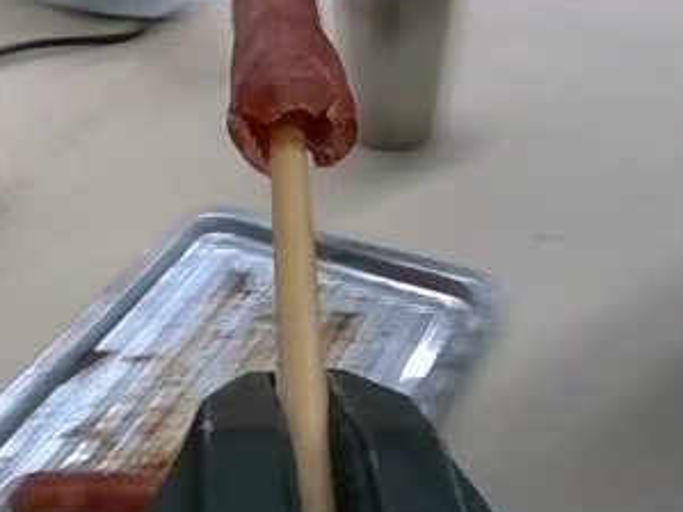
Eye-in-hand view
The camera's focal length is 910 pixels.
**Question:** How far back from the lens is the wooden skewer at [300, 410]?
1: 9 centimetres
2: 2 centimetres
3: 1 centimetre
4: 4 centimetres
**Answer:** 1

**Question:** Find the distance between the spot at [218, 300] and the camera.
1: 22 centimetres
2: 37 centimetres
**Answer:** 2

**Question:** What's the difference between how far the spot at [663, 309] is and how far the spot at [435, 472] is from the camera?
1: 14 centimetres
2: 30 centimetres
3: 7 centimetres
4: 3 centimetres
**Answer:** 2

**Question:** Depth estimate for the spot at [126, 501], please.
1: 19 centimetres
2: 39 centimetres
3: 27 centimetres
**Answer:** 3

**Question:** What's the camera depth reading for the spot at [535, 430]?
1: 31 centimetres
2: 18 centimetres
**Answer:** 1

